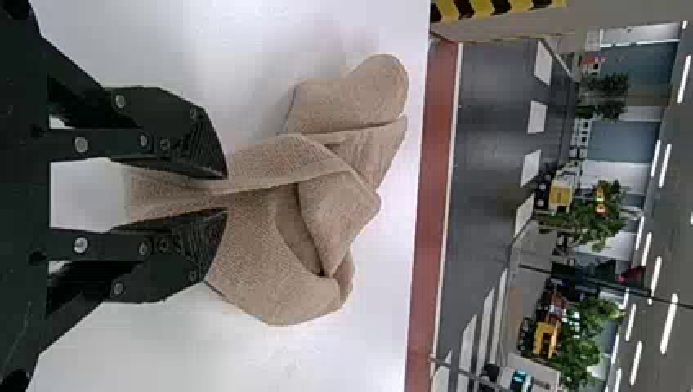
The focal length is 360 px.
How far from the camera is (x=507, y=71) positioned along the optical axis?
13.946 feet

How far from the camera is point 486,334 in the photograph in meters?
5.481

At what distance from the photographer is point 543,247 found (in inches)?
344.82

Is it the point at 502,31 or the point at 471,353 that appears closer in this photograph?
the point at 502,31

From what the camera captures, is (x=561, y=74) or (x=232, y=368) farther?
(x=561, y=74)

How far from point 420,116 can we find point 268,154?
33.3cm

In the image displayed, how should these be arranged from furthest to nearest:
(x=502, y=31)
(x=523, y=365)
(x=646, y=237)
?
(x=646, y=237)
(x=523, y=365)
(x=502, y=31)

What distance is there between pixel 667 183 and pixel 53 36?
12.379 m

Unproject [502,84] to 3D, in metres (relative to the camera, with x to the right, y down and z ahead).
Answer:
(1.834, -1.303, 4.142)

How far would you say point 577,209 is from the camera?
8100mm

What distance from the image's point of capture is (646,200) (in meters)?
11.327

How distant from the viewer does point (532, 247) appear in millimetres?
7853

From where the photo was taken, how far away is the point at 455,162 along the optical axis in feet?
10.406

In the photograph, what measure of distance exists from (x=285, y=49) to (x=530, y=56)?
6.036 metres

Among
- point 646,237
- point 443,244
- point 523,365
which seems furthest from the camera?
point 646,237

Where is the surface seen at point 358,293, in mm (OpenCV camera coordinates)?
(16, 132, 473)

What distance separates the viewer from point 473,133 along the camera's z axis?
11.382 ft

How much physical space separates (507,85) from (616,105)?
409.80 inches

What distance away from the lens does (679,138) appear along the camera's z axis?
349.66 inches

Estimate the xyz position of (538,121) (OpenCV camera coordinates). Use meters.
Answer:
(3.681, -1.403, 6.749)

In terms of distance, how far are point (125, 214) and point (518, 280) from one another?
782.9 cm

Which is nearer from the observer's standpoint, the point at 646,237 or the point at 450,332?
the point at 450,332

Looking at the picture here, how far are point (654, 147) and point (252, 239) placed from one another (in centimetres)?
1540.0
